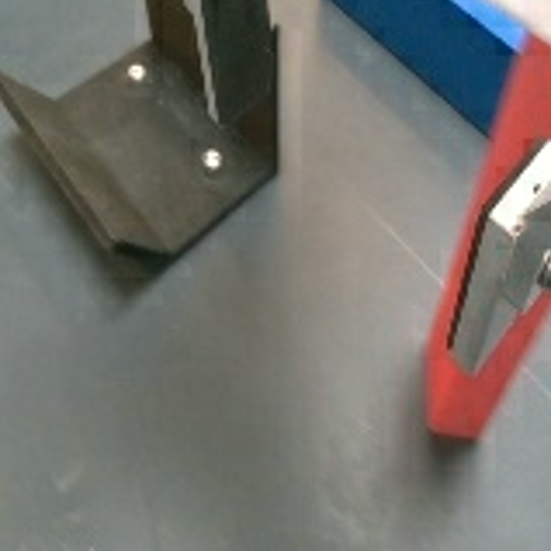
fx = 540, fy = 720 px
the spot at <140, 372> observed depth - 26.3 cm
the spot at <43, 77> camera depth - 36.0 cm
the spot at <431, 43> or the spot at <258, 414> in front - the spot at <258, 414>
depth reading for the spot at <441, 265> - 29.0 cm
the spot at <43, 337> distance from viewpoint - 27.3 cm
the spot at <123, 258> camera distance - 29.4 cm
